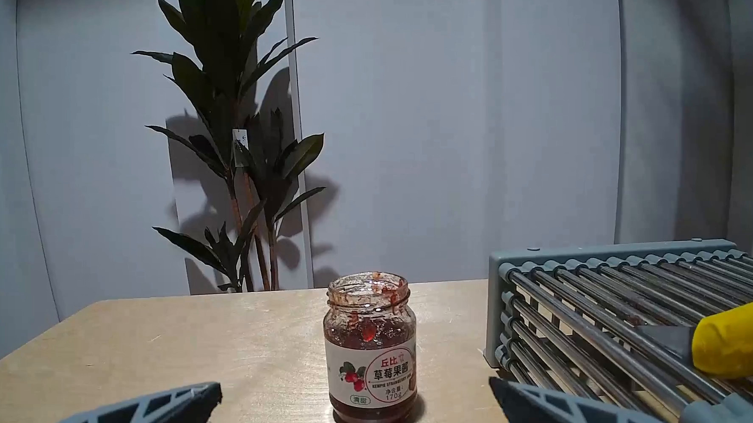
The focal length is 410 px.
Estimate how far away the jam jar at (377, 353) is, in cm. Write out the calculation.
Real size ≈ 5.4 cm
Opposite edges: (325, 353), (415, 353)
Size in pixels = 415 − 325 = 90 px
Distance = focal length × real size / size in pixels = 410 × 5.4 / 90 = 24.6 cm
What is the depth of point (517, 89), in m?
1.514
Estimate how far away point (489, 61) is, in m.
1.618
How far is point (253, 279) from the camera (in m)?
1.615
